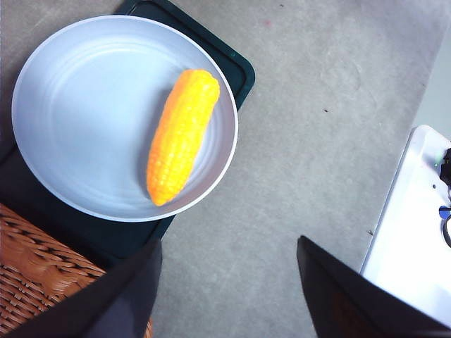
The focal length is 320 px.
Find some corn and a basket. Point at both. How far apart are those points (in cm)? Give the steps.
Corn: at (182, 133), depth ≈ 29.6 cm
Basket: at (34, 274), depth ≈ 25.7 cm
Gap in the image plane ≈ 16.3 cm
Depth gap = 29.6 - 25.7 = 3.9 cm
Total distance = √(gap in the image plane² + depth gap²) = √(16.3² + 3.9²) = 16.8 cm
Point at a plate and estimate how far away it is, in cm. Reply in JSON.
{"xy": [85, 105], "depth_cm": 31.8}
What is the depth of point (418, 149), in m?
0.446
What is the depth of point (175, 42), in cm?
34.6
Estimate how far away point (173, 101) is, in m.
0.305
